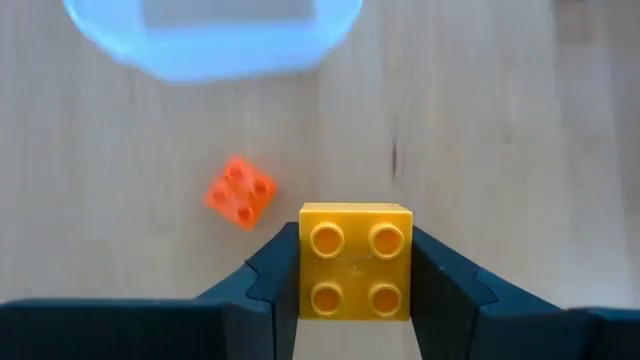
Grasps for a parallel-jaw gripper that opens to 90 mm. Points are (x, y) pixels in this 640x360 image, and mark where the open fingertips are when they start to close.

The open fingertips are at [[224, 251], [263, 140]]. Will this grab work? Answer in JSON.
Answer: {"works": true}

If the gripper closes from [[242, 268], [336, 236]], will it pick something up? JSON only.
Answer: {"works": false, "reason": "misses"}

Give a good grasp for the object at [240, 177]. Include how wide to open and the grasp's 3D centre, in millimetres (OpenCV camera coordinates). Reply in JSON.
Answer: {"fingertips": [[205, 169], [280, 217]], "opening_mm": 54, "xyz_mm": [-49, 6, 199]}

